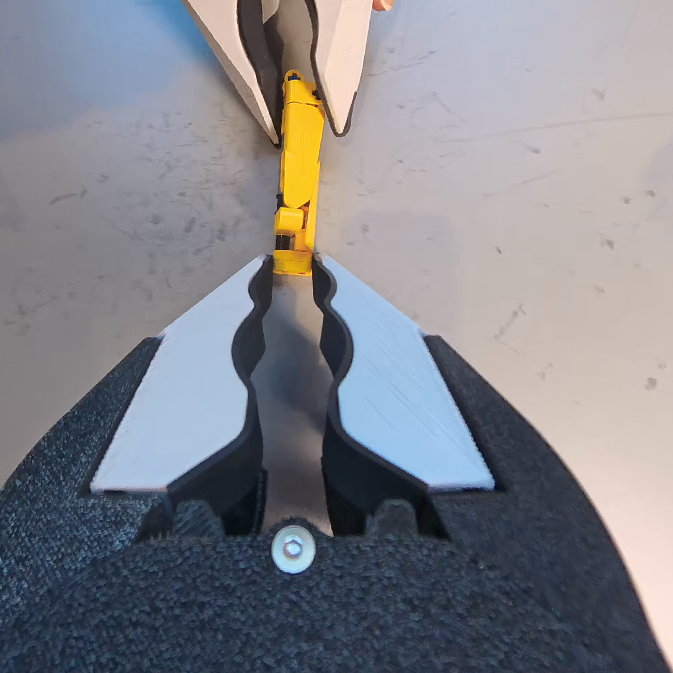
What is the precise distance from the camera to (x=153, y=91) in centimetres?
15.0

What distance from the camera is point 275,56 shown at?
0.506 feet

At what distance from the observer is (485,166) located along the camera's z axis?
0.160m

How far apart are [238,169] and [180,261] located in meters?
0.045

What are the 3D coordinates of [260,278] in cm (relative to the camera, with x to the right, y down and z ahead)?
(-2.4, -1.9, 11.7)

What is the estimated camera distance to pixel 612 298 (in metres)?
0.161

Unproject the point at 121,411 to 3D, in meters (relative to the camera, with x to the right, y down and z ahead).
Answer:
(-0.042, 0.014, 0.073)

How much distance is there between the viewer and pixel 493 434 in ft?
0.254

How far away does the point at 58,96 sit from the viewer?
0.480ft

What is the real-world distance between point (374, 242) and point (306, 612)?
129 millimetres

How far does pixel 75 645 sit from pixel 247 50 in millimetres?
154

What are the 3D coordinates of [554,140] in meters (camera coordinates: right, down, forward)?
(0.088, -0.082, 0.162)

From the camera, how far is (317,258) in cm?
13.0

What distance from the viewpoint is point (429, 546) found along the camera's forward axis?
0.187 feet

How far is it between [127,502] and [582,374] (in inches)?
6.24

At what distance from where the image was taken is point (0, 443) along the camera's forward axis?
0.141m
